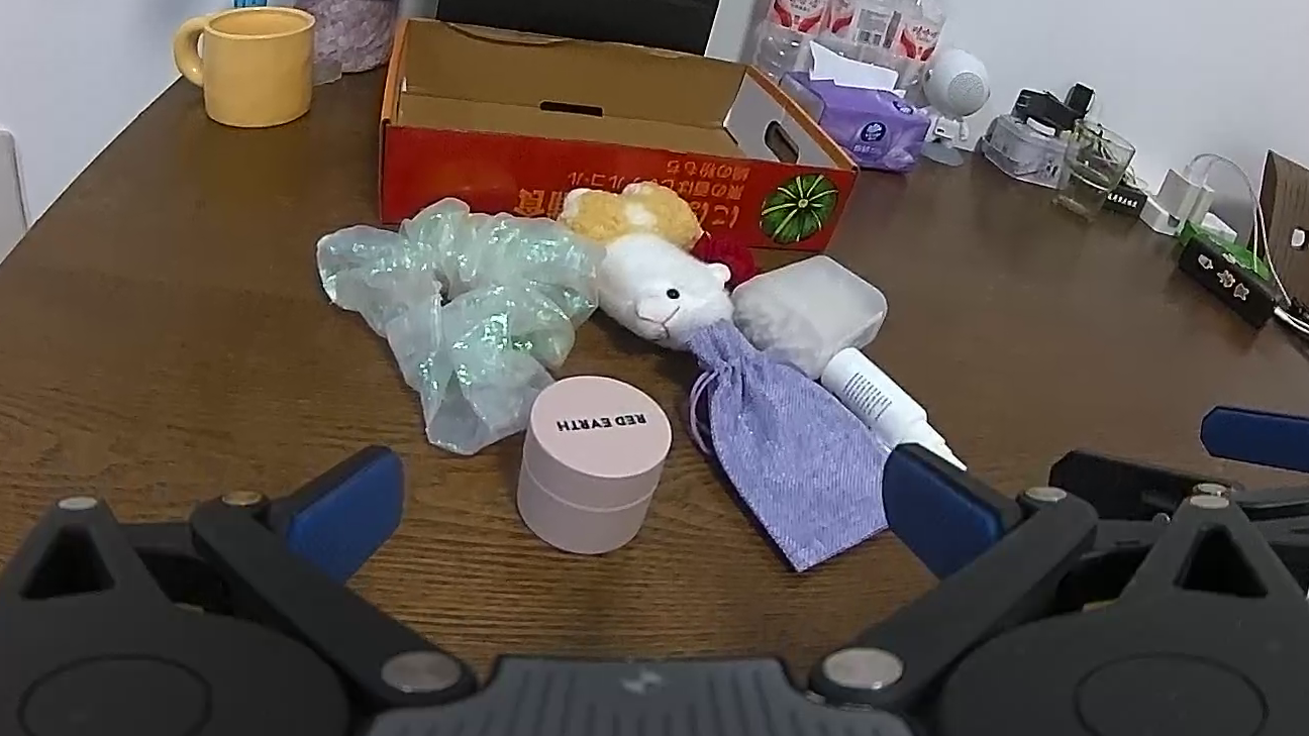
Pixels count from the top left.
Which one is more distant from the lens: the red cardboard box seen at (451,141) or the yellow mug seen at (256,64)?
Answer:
The yellow mug
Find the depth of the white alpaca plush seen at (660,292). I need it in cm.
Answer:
About 39.3 cm
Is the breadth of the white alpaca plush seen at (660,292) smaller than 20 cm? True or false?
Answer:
True
